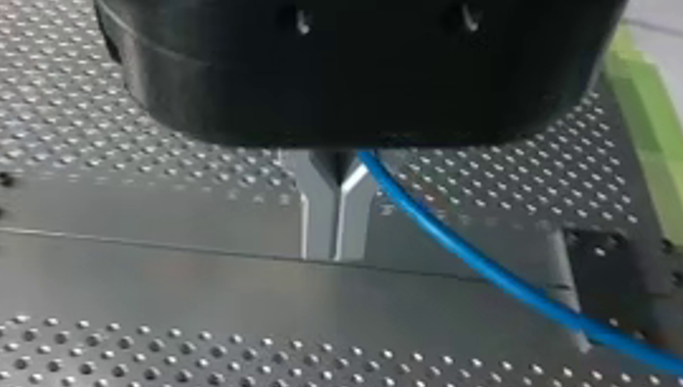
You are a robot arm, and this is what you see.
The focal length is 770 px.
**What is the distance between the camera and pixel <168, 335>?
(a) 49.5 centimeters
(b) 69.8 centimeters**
(a)

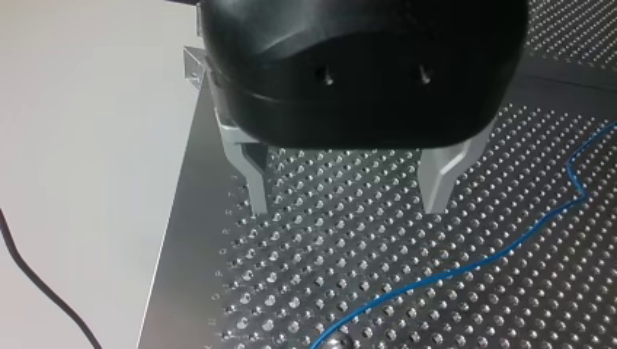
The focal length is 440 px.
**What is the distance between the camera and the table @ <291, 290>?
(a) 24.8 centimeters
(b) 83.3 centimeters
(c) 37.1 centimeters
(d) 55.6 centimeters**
(c)

